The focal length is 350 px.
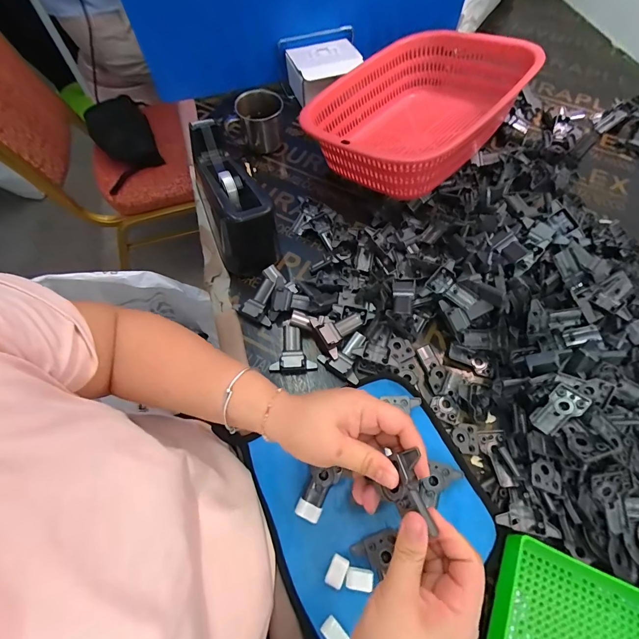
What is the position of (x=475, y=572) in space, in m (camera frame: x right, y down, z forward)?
(0.105, 0.170, 0.235)

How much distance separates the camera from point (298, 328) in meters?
0.44

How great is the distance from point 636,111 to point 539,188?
0.846 ft

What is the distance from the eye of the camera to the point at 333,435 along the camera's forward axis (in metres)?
0.26

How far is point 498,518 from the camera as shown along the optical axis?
1.127 ft

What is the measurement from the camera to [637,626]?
0.32m

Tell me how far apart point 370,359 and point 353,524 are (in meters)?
0.18

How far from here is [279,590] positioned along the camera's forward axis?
34.8cm

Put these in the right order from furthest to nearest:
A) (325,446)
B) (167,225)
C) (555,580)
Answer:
(167,225), (555,580), (325,446)

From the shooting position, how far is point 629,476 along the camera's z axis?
365 mm

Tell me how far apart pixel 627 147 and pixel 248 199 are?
0.66 meters

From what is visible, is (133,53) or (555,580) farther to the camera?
(133,53)

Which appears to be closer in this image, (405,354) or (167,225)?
(405,354)

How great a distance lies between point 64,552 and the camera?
18.9 cm

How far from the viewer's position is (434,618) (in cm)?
22.0

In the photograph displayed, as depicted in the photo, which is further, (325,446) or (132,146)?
(132,146)

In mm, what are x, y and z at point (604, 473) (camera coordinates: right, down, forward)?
(290, 157, 356)

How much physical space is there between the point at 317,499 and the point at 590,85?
0.92 meters

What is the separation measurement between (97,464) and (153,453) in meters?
0.04

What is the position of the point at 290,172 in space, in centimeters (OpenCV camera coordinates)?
(-5.0, -25.1, 59.5)

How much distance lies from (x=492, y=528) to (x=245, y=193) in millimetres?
483

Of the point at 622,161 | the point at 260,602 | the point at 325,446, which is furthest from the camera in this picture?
the point at 622,161

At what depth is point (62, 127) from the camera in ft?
3.10
